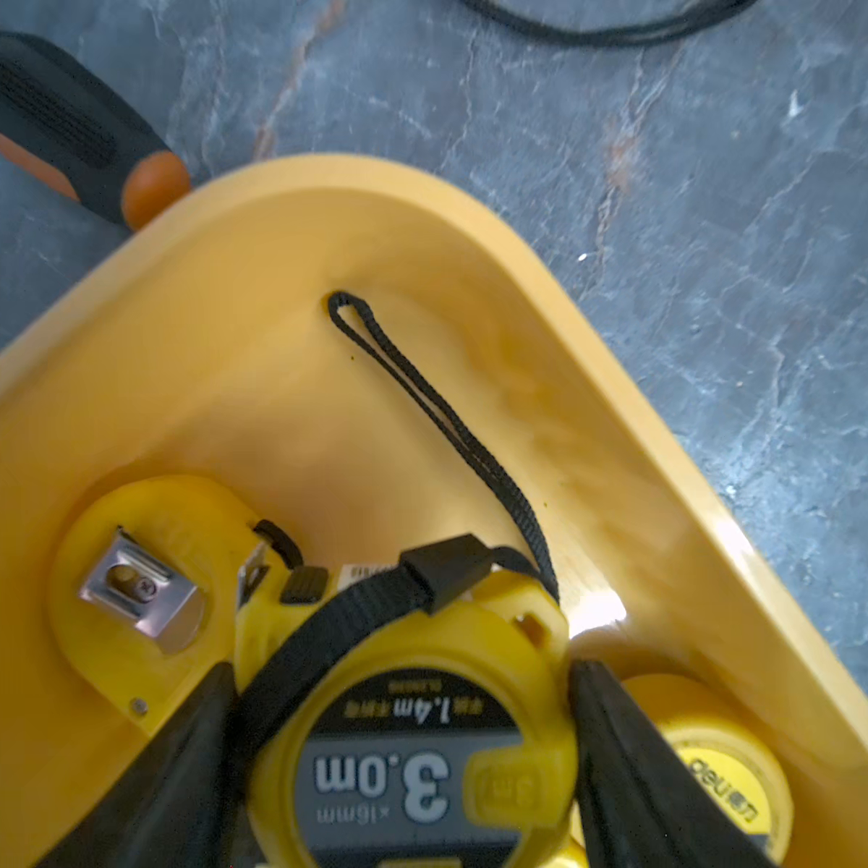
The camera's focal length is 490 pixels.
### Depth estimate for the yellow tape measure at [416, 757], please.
That's 0.07 m.

